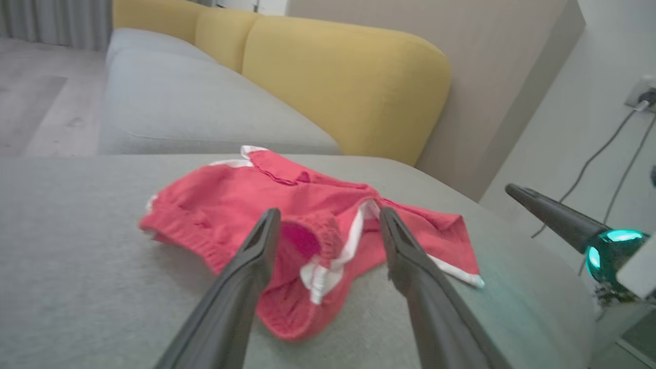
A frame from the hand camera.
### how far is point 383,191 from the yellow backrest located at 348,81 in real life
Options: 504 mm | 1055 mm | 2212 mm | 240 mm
504 mm

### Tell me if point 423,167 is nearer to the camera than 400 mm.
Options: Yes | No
No

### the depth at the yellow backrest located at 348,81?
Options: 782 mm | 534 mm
782 mm

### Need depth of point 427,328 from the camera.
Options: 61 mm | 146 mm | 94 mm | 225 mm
61 mm

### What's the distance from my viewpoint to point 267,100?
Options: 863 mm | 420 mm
863 mm

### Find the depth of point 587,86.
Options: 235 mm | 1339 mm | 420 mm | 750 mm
750 mm

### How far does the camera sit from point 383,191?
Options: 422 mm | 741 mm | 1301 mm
422 mm

